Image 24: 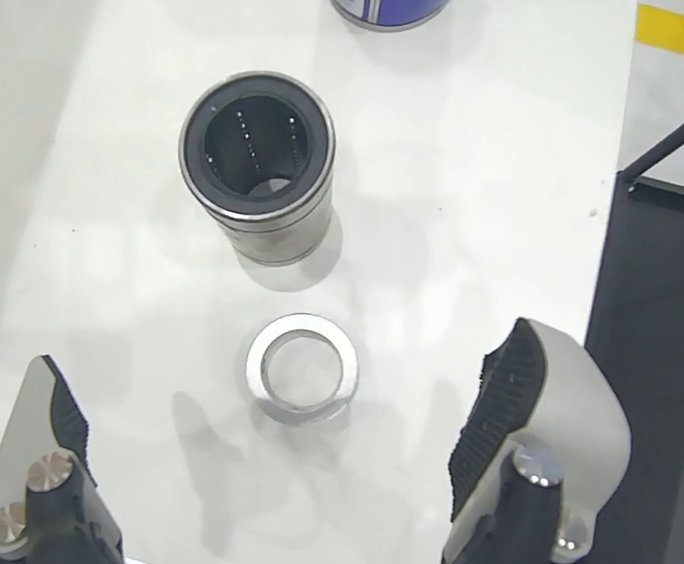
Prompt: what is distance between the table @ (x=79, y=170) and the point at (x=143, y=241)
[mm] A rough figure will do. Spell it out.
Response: fifty-one millimetres

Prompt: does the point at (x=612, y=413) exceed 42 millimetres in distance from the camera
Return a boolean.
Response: true

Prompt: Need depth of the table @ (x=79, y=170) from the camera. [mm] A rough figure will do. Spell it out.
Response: two hundred eight millimetres

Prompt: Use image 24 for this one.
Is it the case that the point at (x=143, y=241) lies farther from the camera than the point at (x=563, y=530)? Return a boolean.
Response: true

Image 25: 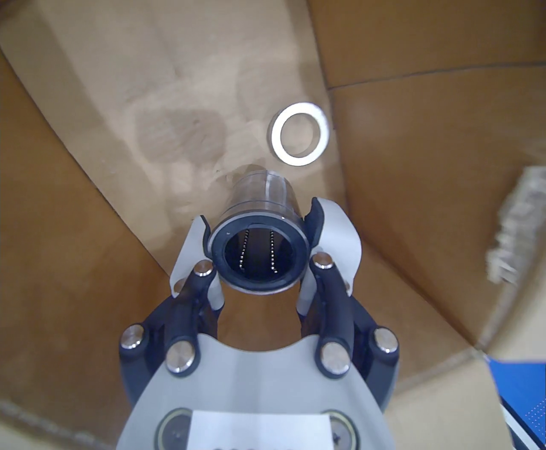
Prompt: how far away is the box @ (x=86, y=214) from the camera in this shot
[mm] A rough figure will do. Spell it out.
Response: one hundred fifty-four millimetres

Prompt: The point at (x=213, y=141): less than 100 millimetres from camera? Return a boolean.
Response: false

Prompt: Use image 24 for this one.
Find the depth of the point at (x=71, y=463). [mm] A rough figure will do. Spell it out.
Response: seventy-four millimetres

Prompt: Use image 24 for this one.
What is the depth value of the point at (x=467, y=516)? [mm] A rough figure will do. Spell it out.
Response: eighty millimetres

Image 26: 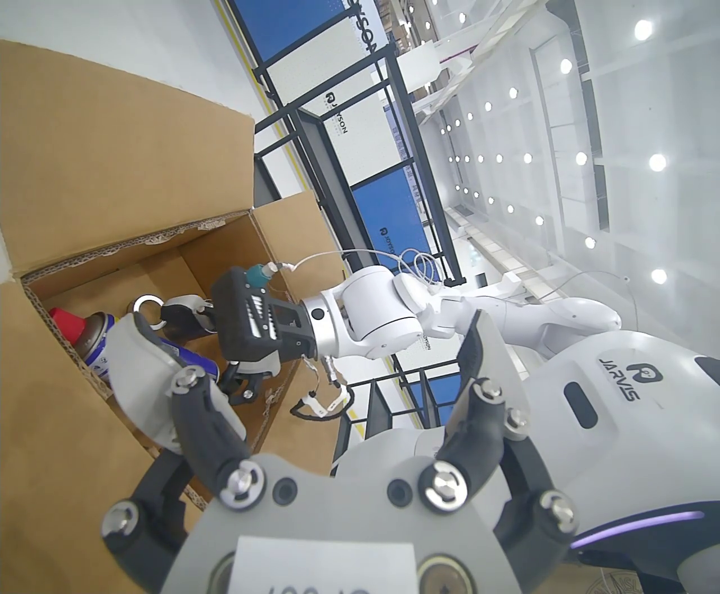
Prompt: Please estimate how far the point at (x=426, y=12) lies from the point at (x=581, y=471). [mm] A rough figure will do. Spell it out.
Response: six thousand one hundred seventy-five millimetres

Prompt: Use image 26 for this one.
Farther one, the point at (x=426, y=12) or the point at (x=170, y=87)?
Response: the point at (x=426, y=12)

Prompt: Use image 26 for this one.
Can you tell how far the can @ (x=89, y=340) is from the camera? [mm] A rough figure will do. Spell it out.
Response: two hundred thirty-eight millimetres

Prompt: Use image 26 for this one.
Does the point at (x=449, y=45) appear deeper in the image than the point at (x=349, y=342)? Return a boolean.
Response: true

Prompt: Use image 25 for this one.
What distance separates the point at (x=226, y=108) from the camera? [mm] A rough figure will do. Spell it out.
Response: one hundred sixty millimetres

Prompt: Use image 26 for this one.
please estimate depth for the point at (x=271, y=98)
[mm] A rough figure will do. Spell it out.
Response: two thousand seven hundred eleven millimetres

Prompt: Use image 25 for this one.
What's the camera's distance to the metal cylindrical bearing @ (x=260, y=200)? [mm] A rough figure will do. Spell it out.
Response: one hundred one millimetres

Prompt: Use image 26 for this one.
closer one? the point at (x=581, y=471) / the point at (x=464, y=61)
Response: the point at (x=581, y=471)

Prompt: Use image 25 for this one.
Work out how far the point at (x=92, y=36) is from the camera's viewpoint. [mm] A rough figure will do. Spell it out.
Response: one hundred twenty-four millimetres

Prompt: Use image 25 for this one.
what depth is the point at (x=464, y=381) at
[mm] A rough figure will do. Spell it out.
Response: one hundred five millimetres

